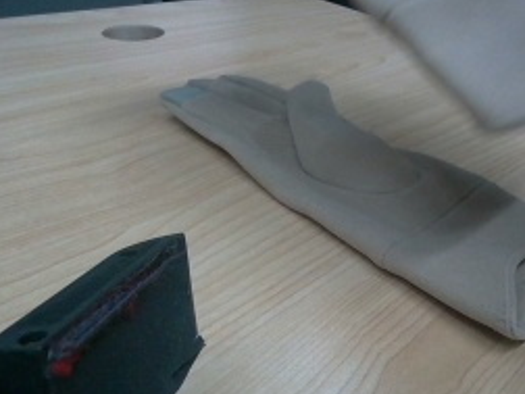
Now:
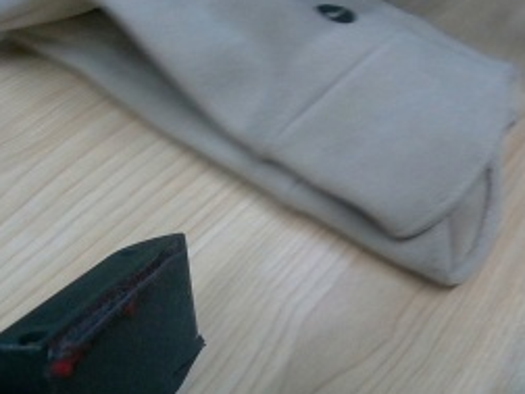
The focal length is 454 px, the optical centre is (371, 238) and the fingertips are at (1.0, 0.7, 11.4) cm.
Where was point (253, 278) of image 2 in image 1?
[347, 323]
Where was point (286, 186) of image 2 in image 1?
[384, 248]
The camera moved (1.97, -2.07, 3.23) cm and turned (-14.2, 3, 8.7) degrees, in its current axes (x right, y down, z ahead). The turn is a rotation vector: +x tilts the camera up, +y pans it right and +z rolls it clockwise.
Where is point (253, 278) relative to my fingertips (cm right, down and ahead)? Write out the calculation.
In image 1: (347, 323)
Lens distortion: small
With the camera's turn undone = (347, 323) rotated by (14.2, -3, -8.7) degrees = (328, 214)
Parallax in x = 328 - 253 = 75 px
Pixels from centre = 328 - 371 = -43 px
Depth = (focal length × move right - pixels from centre × move ahead) / parallax = (454 × 1.97 - (-43) × 3.23) / 75 = (894.38 - (-138.89)) / 75 = 1033.27 / 75 = 13.8 cm
Right of the camera = (x - centre x) × depth / focal length = (253 - 371) × 13.8 / 454 = -3.6 cm
Down from the camera = (y - centre y) × depth / focal length = (278 - 238) × 13.8 / 454 = 1.2 cm
From the fingertips = (right, down, depth) - fingertips = (-3.6, 1.2, 13.8) - (1.0, 0.7, 11.4) = (-4.6, 0.5, 2.4) cm
Between the fingers? no
